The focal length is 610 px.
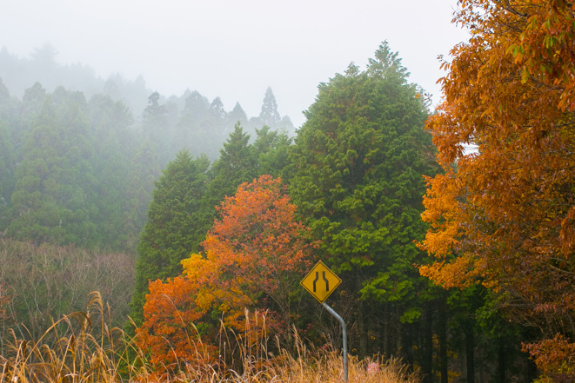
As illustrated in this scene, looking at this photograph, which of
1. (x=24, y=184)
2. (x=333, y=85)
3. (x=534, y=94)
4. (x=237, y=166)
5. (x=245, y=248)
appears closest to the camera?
(x=534, y=94)

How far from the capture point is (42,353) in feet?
12.8

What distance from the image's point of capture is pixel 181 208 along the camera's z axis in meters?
35.8

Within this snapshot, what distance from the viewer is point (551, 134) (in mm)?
8050

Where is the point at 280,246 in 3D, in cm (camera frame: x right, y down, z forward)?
(-28, 218, 2430)

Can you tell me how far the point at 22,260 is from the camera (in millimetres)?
36762

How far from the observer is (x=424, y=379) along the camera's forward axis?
29.7 metres

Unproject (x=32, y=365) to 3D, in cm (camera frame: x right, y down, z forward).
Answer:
(-162, 110, 387)

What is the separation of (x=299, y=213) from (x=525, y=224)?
16.7 metres

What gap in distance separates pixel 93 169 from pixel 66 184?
7794mm

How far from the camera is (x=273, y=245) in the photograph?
24422 millimetres

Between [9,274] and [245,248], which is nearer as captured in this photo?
[245,248]

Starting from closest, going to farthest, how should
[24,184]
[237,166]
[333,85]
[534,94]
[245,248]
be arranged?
[534,94] → [245,248] → [333,85] → [237,166] → [24,184]

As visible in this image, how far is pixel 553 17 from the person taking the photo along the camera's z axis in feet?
13.3

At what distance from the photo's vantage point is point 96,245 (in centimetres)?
4573

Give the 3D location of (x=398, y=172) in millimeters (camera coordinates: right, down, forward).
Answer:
(4895, -835, 26919)

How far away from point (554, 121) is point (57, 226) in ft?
140

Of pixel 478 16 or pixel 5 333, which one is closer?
pixel 478 16

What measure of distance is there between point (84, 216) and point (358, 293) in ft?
95.3

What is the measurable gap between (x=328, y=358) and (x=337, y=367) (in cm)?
126

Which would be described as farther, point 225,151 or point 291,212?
point 225,151

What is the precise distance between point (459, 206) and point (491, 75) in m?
9.11

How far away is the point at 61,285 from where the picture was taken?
36581 millimetres
